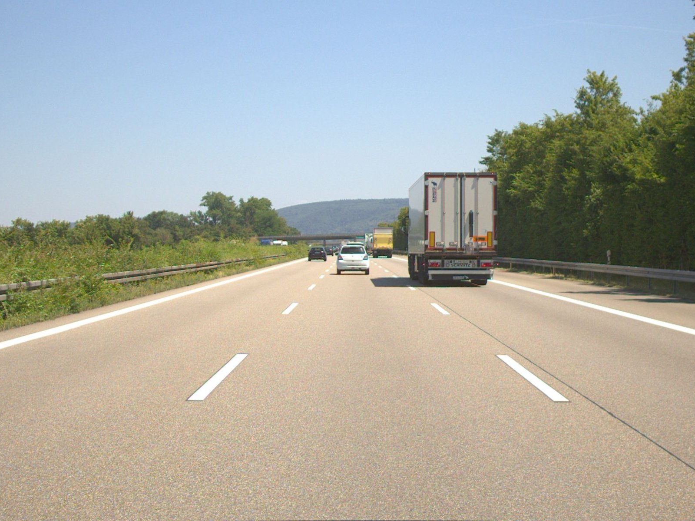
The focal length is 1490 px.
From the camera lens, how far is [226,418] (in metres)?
12.8

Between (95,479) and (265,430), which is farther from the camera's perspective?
(265,430)

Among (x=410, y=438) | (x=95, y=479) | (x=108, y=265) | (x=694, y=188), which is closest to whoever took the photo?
(x=95, y=479)

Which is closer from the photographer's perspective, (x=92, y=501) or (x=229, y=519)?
(x=229, y=519)

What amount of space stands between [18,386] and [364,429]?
4.93m

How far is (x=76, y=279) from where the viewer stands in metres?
32.2

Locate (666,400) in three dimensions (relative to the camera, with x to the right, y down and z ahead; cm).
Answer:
(311, 135, 1449)

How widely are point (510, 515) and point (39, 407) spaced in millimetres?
6522

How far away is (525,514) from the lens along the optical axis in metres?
8.36

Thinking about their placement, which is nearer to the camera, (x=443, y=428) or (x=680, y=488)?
(x=680, y=488)

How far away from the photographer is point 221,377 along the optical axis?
1669cm

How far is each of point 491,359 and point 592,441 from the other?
799 cm

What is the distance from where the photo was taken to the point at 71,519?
27.2ft

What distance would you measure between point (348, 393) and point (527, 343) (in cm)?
779

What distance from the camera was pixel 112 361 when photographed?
1898cm

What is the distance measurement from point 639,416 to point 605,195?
64.4m

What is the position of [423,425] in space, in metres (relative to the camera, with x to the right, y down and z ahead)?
(0.64, 1.38, 12.49)

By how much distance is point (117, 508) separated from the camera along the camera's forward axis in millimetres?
8559

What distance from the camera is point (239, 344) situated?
871 inches

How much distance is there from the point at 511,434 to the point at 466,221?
40211 millimetres

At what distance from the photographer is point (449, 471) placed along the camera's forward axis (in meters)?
9.93

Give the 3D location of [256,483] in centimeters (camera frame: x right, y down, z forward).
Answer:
(-58, 141, 947)

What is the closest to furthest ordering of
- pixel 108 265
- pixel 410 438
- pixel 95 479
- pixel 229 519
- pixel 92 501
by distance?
1. pixel 229 519
2. pixel 92 501
3. pixel 95 479
4. pixel 410 438
5. pixel 108 265
